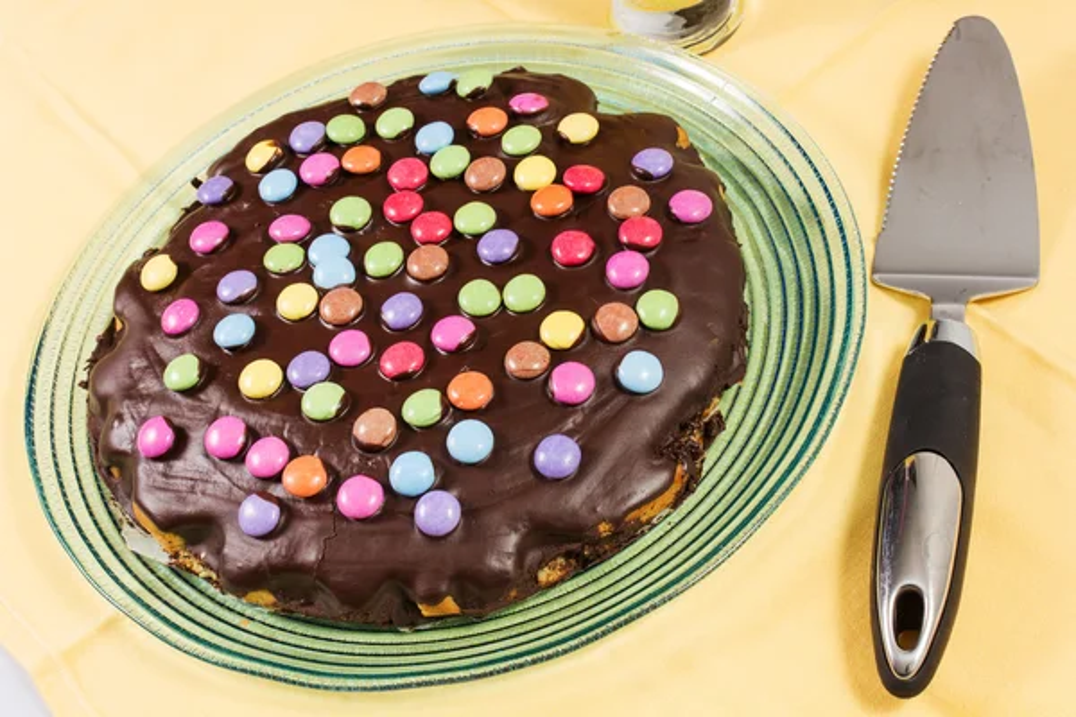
Q: What's the z-distance of the cake server from the camera, in meters? No need to be exact. Leave out the unit.
A: 0.56
Q: If I'm looking through this camera, how far away is the chocolate cake, in meters? No need to be exact. Leave out the unit.
A: 0.57
Q: How far do you reckon the glass cake plate at 650,565 is from the chocolate cake at 422,348, in meters? No need to be exact. Leave out the unit.
A: 0.11
